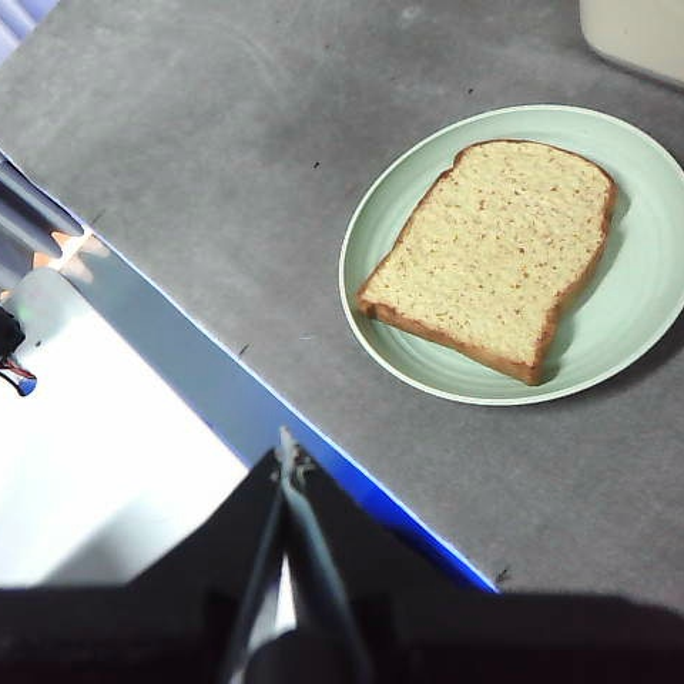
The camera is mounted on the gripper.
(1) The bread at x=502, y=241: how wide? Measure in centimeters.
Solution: 11.0 centimeters.
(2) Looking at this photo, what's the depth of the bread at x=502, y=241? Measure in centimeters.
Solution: 37.6 centimeters.
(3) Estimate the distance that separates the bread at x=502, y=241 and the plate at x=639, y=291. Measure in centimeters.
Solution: 7.7 centimeters.
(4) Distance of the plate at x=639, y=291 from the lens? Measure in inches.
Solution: 13.8 inches.
